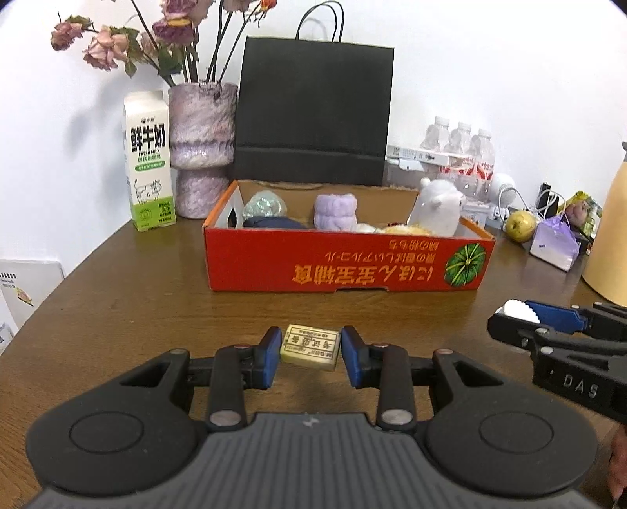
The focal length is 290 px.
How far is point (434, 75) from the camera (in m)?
0.500
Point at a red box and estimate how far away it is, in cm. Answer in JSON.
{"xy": [345, 258], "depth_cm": 28.4}
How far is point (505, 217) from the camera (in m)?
0.598
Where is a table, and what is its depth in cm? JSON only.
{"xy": [137, 282], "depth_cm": 29.3}
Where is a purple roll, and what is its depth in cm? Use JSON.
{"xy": [336, 211], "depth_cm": 39.6}
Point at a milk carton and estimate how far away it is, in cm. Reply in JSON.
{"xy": [147, 161], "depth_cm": 38.7}
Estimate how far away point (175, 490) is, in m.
0.034
